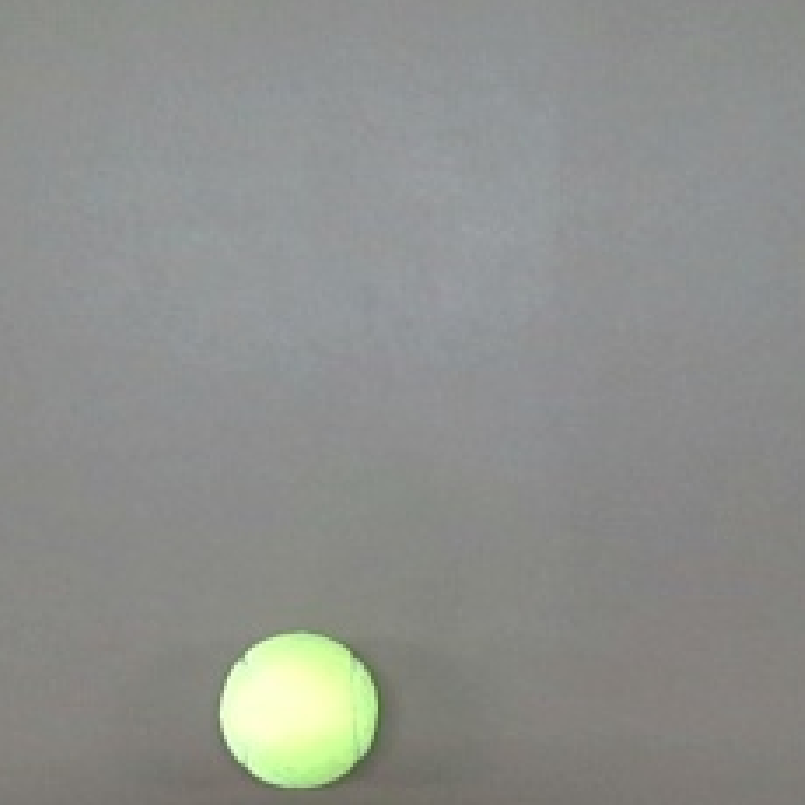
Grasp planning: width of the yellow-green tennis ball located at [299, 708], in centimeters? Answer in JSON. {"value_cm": 6.4}
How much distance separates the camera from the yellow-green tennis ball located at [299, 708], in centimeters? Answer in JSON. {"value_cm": 56.1}
